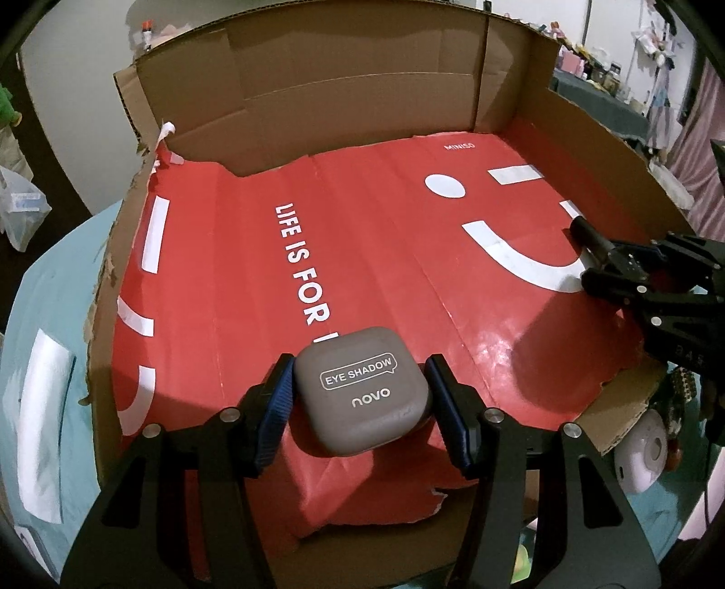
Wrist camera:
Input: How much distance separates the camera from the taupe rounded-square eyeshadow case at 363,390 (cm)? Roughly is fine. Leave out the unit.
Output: 10
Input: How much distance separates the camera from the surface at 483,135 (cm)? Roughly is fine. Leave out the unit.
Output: 24
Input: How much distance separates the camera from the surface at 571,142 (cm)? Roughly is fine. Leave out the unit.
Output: 18
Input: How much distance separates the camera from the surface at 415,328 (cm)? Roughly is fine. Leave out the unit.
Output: 13
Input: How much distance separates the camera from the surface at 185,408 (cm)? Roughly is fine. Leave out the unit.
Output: 9
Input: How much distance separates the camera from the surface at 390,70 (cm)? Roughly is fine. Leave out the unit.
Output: 17
